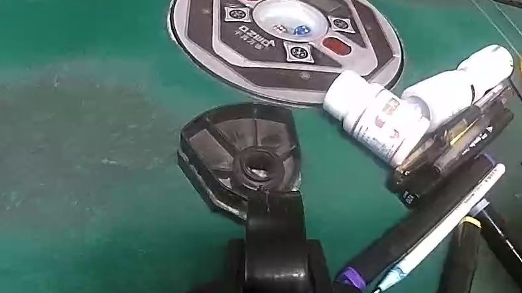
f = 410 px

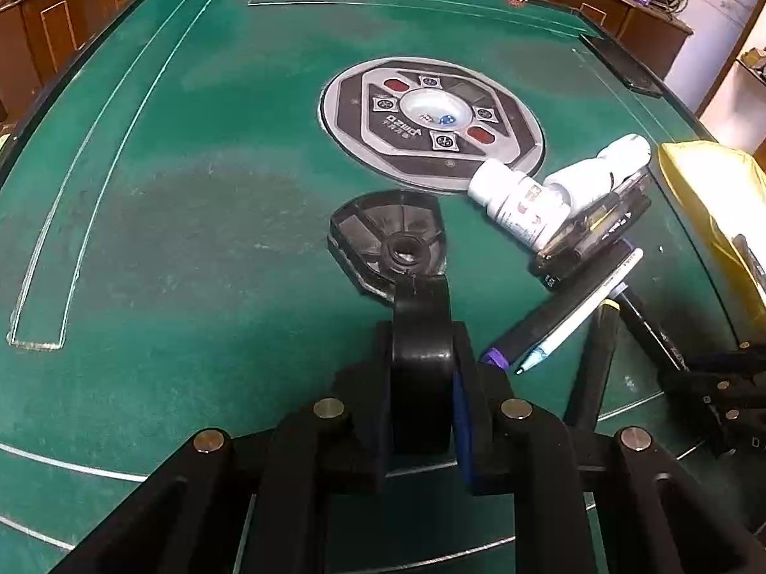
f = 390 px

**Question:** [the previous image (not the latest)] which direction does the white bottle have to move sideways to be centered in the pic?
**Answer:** left

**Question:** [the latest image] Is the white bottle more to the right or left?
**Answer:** right

